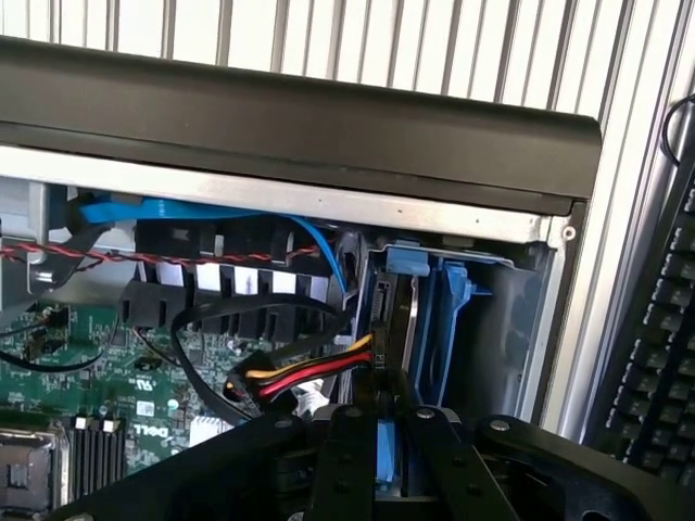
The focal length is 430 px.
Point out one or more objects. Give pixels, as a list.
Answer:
- disk (387, 453)

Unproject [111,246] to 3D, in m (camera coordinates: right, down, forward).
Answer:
(-0.126, -0.010, 0.227)

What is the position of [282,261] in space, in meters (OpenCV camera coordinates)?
(-0.032, -0.002, 0.216)

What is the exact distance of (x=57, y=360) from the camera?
0.321 m

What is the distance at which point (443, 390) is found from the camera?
0.205 meters

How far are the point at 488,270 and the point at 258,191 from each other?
0.118 m

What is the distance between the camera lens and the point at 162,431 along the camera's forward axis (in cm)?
33.1

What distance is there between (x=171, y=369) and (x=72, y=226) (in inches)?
6.78

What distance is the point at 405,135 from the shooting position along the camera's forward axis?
0.147m

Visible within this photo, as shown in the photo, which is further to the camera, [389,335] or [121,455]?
[121,455]

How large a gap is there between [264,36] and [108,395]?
29.4 centimetres

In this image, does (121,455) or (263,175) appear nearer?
(263,175)

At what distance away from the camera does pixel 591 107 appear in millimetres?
312

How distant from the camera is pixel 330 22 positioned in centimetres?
30.3

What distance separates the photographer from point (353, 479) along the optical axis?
0.250ft

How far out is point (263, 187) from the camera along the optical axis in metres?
0.151

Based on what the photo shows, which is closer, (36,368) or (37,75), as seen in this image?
(37,75)

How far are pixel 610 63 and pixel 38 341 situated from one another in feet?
1.532
